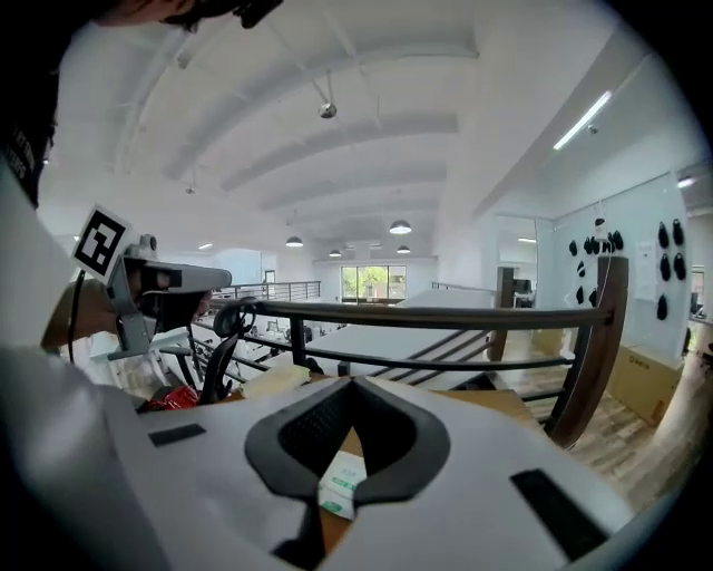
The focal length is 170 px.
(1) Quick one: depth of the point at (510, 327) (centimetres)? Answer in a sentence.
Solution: Seen from the camera, the point at (510, 327) lies at a depth of 49.7 centimetres.
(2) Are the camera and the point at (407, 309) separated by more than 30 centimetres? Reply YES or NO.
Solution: YES
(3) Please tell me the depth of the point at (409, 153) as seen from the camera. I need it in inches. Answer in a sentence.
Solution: The camera is separated from the point at (409, 153) by 109.1 inches.
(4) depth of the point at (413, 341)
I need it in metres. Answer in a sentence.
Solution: In camera coordinates, the point at (413, 341) has a depth of 2.054 metres.
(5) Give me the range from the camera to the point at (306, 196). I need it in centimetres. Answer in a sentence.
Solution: The z-distance from the camera to the point at (306, 196) is 443.0 centimetres.
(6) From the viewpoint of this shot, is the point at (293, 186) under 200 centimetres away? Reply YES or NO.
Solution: NO
